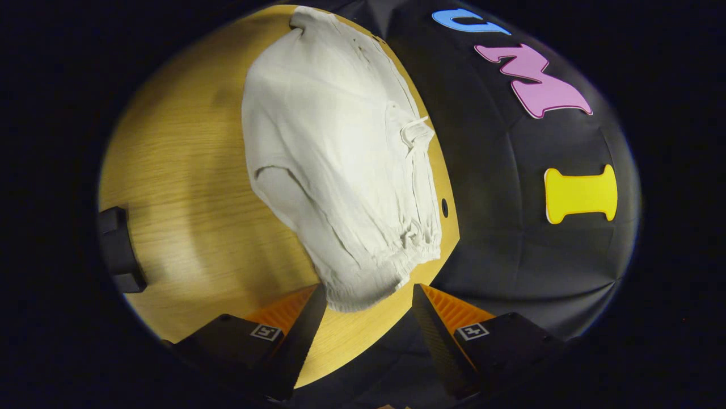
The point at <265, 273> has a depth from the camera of 111 mm.
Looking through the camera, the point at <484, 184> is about 472 mm away.
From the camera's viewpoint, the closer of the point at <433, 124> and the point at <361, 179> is the point at <361, 179>.
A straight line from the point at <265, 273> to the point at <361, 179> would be 133 mm long.
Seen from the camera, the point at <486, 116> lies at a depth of 391 mm.
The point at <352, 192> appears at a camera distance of 167 mm.
